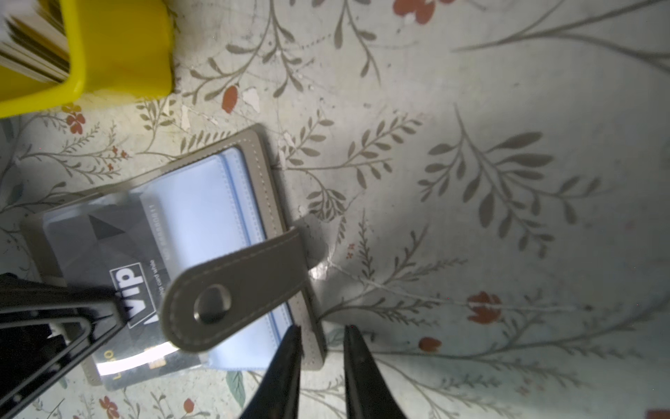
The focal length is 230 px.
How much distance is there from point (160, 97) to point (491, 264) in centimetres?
15.2

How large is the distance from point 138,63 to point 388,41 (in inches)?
3.59

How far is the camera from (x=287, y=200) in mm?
102

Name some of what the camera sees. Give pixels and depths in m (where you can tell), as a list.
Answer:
- black VIP card [134, 287]: 0.120 m
- card holder [270, 189]: 0.098 m
- snap strap [231, 289]

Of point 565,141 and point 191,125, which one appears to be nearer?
point 565,141

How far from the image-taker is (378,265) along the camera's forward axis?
9.5 centimetres

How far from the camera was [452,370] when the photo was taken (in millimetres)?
94

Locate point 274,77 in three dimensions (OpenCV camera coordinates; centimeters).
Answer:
(-2.0, -4.8, 9.5)

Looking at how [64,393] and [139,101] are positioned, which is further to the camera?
[64,393]

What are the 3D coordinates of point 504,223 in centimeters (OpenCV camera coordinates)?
(6.2, 0.6, 8.0)

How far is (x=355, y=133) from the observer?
0.089 meters

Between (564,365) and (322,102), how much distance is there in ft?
0.406

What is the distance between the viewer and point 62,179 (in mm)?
143

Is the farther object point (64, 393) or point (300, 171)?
point (64, 393)

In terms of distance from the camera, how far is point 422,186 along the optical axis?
0.281 ft

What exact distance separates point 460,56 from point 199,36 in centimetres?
10.4

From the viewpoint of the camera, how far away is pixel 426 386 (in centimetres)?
9.8

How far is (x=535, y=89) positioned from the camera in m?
0.072
